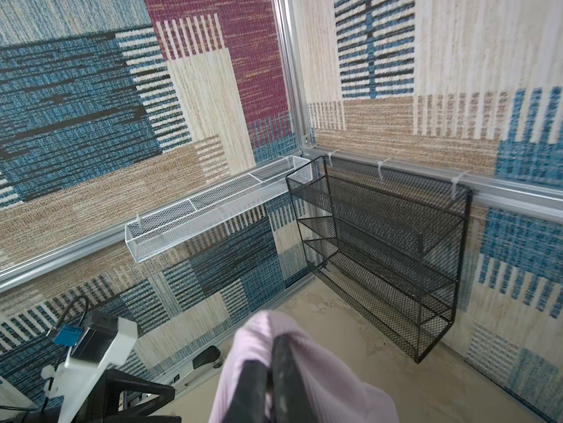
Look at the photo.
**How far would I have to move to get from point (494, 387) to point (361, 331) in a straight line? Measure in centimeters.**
~25.0 cm.

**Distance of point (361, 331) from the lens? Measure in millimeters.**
~621 mm.

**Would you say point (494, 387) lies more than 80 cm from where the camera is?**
No.

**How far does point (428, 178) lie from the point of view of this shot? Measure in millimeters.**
~410 mm.

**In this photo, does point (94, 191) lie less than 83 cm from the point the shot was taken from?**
Yes.

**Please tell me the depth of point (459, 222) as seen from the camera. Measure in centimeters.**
~37.8 cm.

